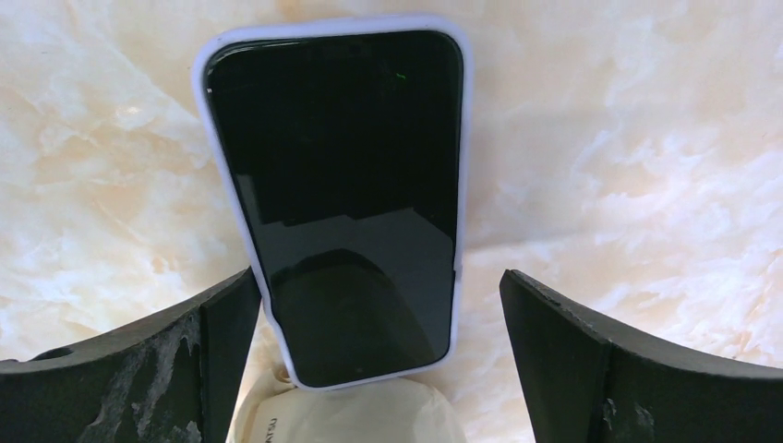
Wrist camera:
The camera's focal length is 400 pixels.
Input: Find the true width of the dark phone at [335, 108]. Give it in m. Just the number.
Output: 0.071
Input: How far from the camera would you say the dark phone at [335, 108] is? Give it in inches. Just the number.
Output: 4.4
